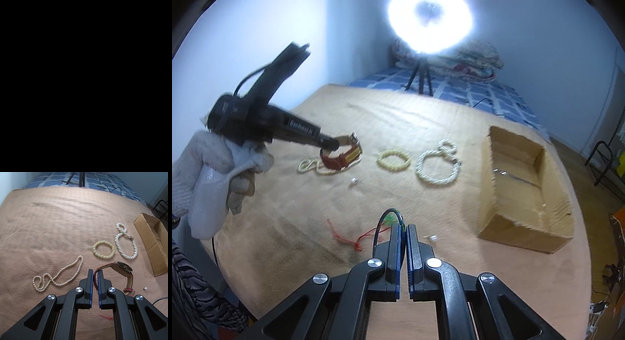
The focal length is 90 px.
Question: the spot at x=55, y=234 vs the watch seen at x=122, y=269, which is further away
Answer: The spot at x=55, y=234.

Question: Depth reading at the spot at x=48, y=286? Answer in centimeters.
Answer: Roughly 17.7 cm.

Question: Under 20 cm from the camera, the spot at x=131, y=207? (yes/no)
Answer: No.

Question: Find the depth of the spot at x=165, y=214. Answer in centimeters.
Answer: Roughly 105.5 cm.

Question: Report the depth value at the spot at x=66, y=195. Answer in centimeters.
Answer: Roughly 32.9 cm.

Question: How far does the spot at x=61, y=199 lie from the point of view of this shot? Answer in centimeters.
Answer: Roughly 30.7 cm.

